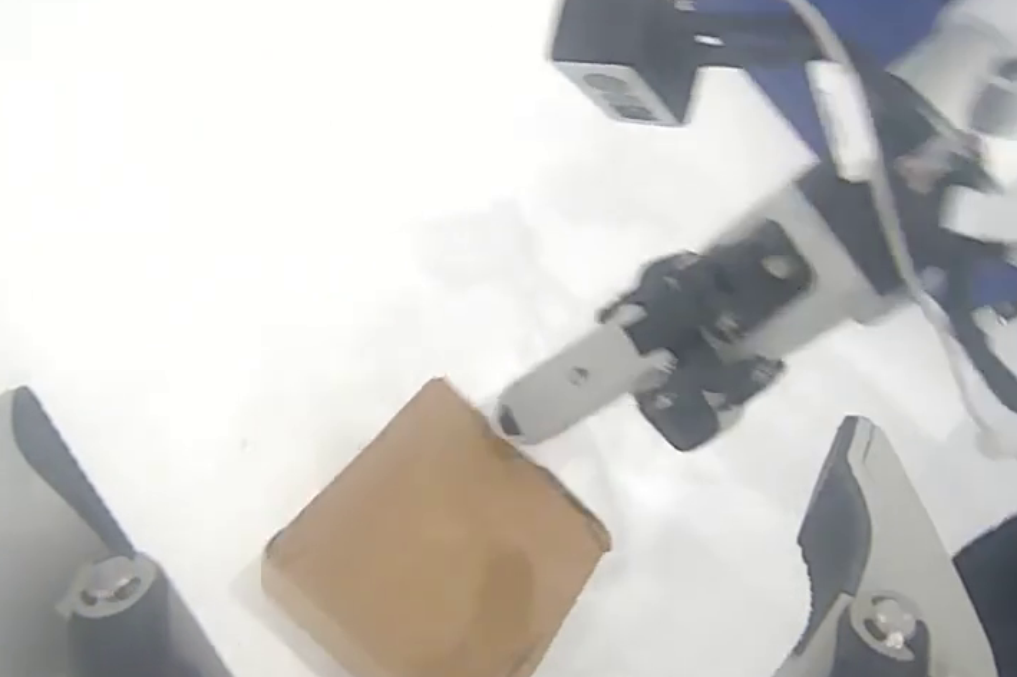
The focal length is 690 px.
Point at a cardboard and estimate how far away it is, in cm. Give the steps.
Pixel: (443, 558)
Opposite edges: (340, 473), (541, 656)
Apparent span = sqrt((541 - 340)^2 + (656 - 473)^2) = 272 px
Physical span: about 8.4 cm
Distance from the camera = focal length * physical span / apparent span = 690 * 8.4 / 272 = 21.3 cm
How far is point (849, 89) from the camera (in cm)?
19.2
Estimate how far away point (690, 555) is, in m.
0.336
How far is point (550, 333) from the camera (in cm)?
35.6
